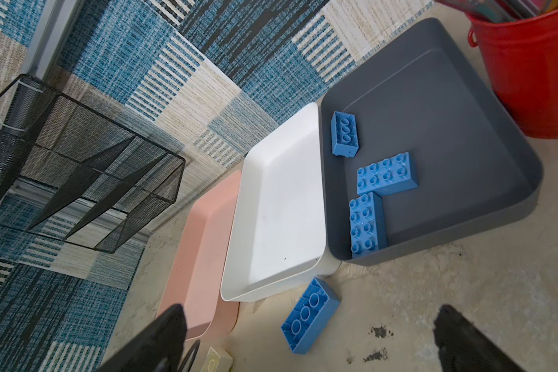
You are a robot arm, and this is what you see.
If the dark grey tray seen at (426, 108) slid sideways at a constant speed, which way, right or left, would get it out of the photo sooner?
right
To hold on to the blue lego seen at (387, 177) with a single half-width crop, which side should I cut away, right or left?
left
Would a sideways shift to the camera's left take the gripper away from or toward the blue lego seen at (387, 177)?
away from
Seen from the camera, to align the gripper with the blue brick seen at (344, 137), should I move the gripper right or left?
right
